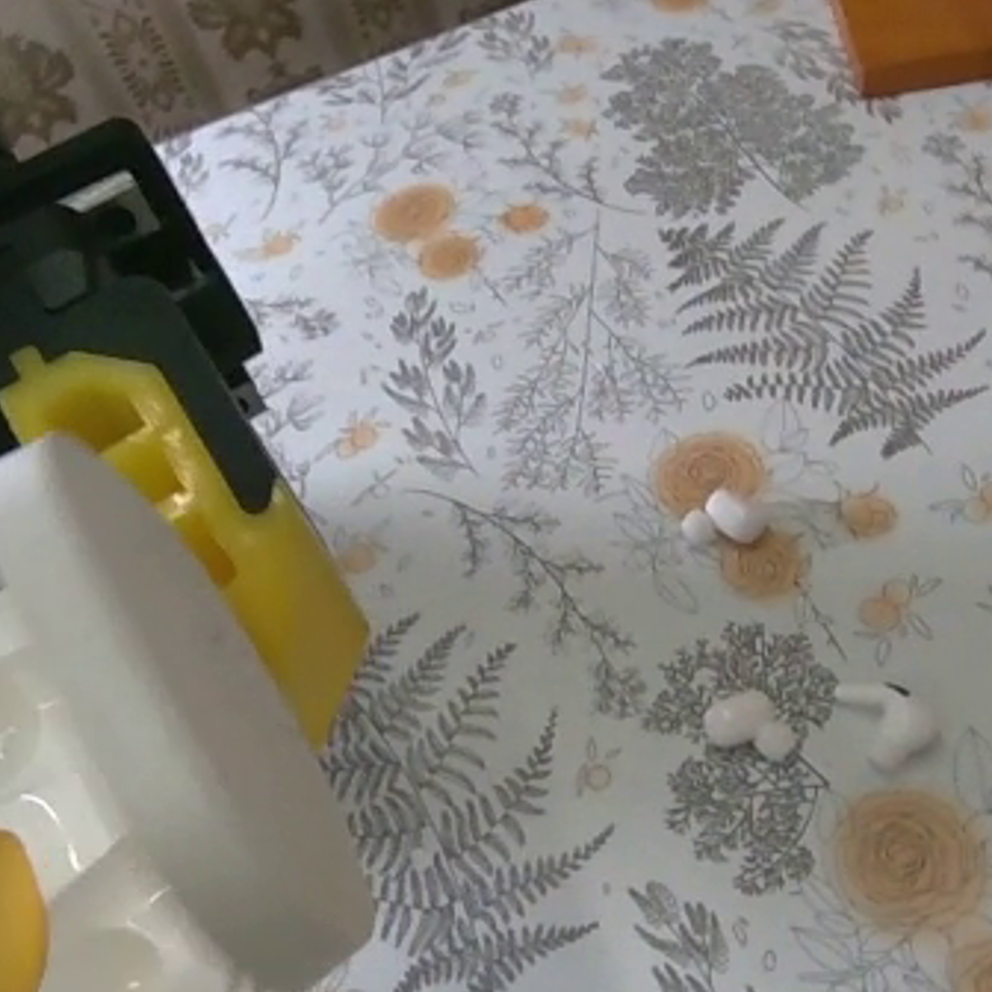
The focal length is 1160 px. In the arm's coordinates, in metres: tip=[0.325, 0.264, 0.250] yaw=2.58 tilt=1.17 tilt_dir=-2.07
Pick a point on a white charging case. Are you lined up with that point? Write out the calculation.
White charging case: pixel (93, 710)
Spot straight below the gripper: below the image
Gap right in the image ≈ -0.042 m
Gap up in the image ≈ 0.012 m
Image right, in the arm's axes = (cos(yaw), sin(yaw)) = (cos(2.58), sin(2.58)) = (-0.846, 0.533)
Image up, in the arm's axes = (-sin(yaw), cos(yaw)) = (-0.533, -0.846)
Move = gap right · image right + gap up · image up = -0.042 · (-0.846, 0.533) + 0.012 · (-0.533, -0.846) = (0.029, -0.033) m
Goal = tip + move = (0.325, 0.264) + (0.029, -0.033) = (0.354, 0.231) m
Distance to move = √(0.029² + (-0.033)²) = 0.044 m
Lined up (within 0.02 m)? 0.044 ≥ 0.02, so no
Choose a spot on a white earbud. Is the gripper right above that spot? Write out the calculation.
White earbud: pixel (904, 724)
Spot straight below the gripper: below the image
Gap right in the image ≈ 0.056 m
Gap up in the image ≈ 0.123 m
Image right, in the arm's axes = (cos(yaw), sin(yaw)) = (cos(2.58), sin(2.58)) = (-0.846, 0.533)
Image up, in the arm's axes = (-sin(yaw), cos(yaw)) = (-0.533, -0.846)
Move = gap right · image right + gap up · image up = 0.056 · (-0.846, 0.533) + 0.123 · (-0.533, -0.846) = (-0.113, -0.074) m
Goal = tip + move = (0.325, 0.264) + (-0.113, -0.074) = (0.212, 0.190) m
Distance to move = √((-0.113)² + (-0.074)²) = 0.135 m
Lined up (within 0.02 m)? 0.135 ≥ 0.02, so no
